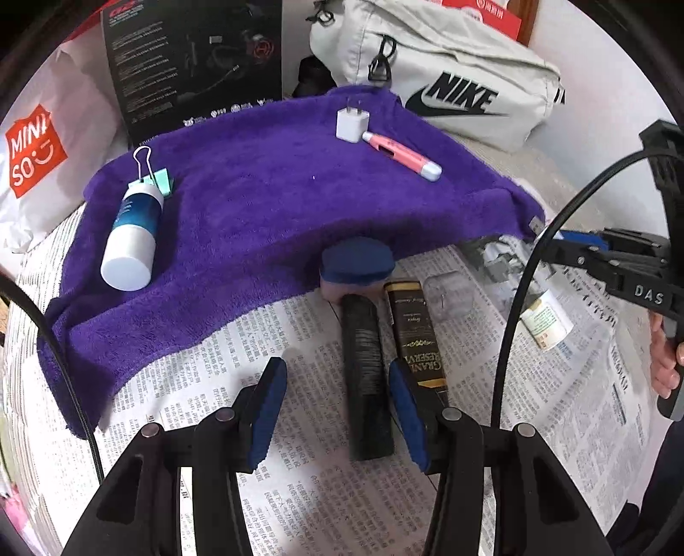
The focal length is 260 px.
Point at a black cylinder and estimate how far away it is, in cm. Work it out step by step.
Pixel: (368, 377)
Endpoints: (344, 379), (385, 374)
Size in pixels = sqrt((385 - 344)**2 + (379 - 374)**2) = 41 px
True size ~ 1.9 cm
Depth = focal length * true size / size in pixels = 260 * 1.9 / 41 = 12.0 cm
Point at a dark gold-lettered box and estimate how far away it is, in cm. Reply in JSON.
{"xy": [417, 334], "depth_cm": 12.9}
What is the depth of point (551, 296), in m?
0.133
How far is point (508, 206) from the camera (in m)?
0.163
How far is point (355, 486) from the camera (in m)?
0.098
